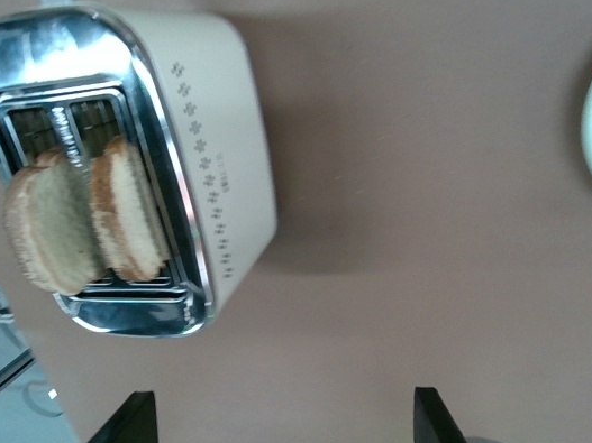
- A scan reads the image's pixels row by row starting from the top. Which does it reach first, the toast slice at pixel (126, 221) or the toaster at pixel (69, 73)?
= the toaster
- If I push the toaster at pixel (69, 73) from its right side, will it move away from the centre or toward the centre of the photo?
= away from the centre
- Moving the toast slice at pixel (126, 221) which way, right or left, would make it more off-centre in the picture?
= left
